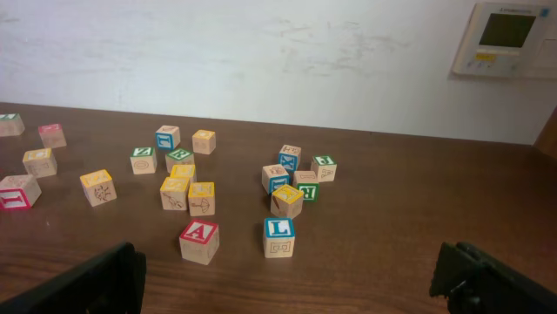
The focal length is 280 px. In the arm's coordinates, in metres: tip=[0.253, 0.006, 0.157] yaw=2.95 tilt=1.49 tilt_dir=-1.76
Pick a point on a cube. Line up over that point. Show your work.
Cube: at (199, 242)
Where the gripper would land: below the image
Offset right in the image ≈ -0.069 m
Offset up in the image ≈ 0.135 m
Image right, in the arm's axes = (cos(yaw), sin(yaw)) = (cos(2.95), sin(2.95)) = (-0.982, 0.190)
Image up, in the arm's axes = (-sin(yaw), cos(yaw)) = (-0.190, -0.982)
Move = offset right × image right + offset up × image up = -0.069 × (-0.982, 0.190) + 0.135 × (-0.190, -0.982) = (0.042, -0.146) m
Goal = tip + move = (0.253, 0.006) + (0.042, -0.146) = (0.295, -0.140) m
Length of the move = √(0.042² + (-0.146)²) = 0.152 m
Lined up before moving (within 0.02 m)? 0.152 ≥ 0.02, so no
